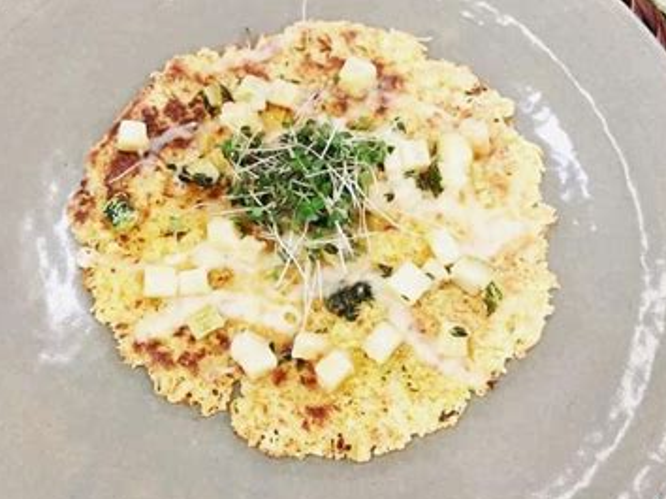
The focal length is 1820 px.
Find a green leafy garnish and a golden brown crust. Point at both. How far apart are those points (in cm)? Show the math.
Green leafy garnish: at (303, 179), depth ≈ 60.6 cm
Golden brown crust: at (388, 245), depth ≈ 61.1 cm
Gap in the image plane ≈ 3.6 cm
Depth gap = 61.1 - 60.6 = 0.5 cm
Distance = √(gap in the image plane² + depth gap²) = √(3.6² + 0.5²) = 3.6 cm
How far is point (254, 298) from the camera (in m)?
0.599
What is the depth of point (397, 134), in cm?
62.4
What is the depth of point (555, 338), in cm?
59.7
